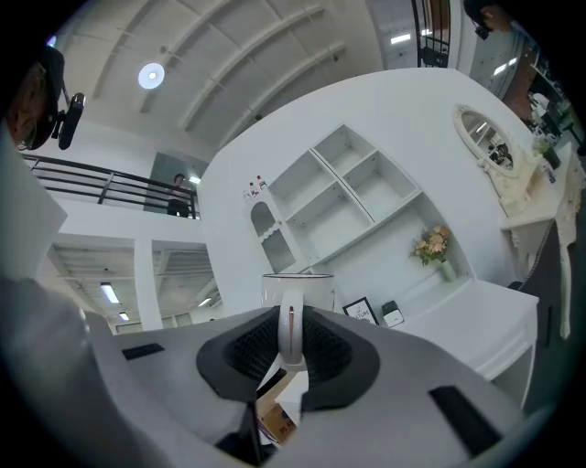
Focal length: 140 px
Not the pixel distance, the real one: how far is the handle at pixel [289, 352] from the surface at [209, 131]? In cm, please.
557.3 centimetres
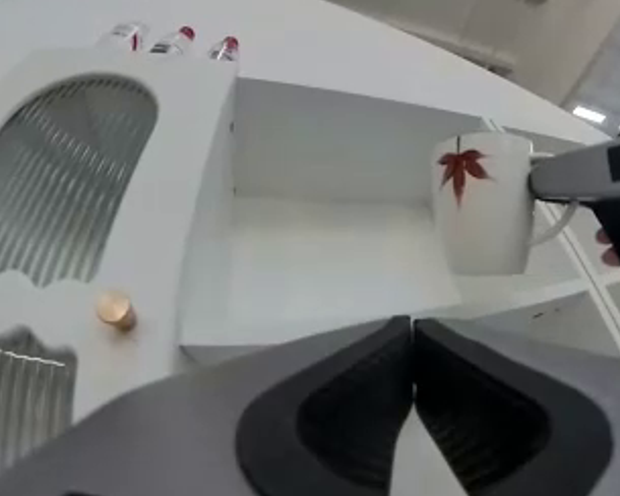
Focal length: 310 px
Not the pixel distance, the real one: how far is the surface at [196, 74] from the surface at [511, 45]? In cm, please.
657.3 centimetres
